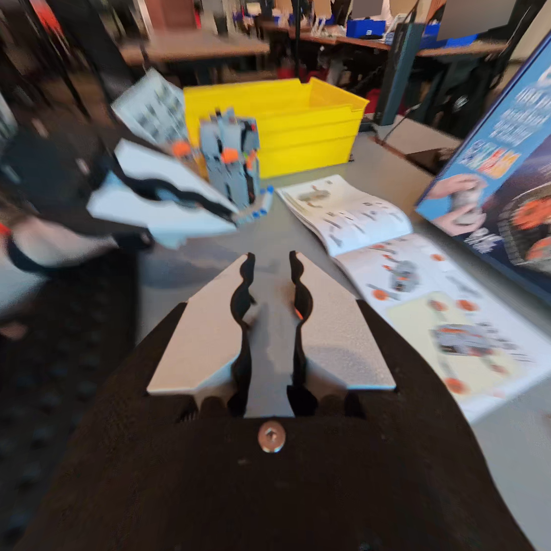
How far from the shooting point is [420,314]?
22.8cm

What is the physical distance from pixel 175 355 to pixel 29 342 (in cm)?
22.9

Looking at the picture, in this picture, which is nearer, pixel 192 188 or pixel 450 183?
pixel 192 188

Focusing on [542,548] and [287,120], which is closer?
[542,548]

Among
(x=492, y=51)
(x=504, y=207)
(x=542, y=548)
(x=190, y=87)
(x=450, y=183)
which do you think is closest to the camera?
(x=542, y=548)

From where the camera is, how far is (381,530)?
0.038 meters

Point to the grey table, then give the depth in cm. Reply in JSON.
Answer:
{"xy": [268, 238], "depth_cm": 31.7}

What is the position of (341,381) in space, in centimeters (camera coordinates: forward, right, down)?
(6.5, 1.9, 3.0)

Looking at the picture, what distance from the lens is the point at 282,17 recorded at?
3.452 m

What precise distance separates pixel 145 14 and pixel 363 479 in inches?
168.55

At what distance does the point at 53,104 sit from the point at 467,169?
15.299 feet

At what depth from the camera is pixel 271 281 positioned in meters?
0.267

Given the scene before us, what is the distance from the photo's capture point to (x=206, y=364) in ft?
0.230

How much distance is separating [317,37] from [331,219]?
10.889 feet

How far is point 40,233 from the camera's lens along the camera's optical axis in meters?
0.213

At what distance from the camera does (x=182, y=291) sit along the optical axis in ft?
0.858

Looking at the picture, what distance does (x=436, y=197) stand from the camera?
11.39 inches

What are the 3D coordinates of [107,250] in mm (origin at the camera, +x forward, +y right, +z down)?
(281, -204, -30)
